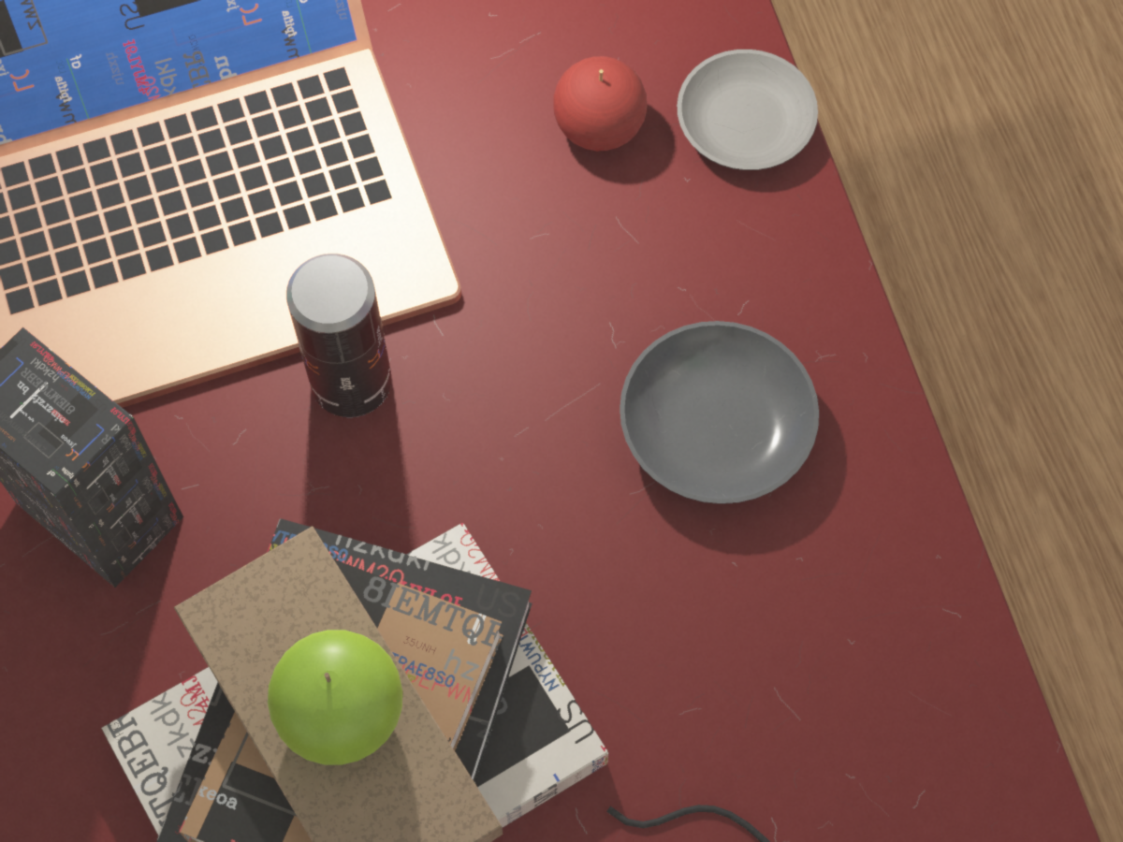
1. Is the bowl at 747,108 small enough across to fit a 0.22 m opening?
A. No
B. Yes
B
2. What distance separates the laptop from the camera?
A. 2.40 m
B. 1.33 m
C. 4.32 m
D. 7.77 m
B
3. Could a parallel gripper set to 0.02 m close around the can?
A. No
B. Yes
A
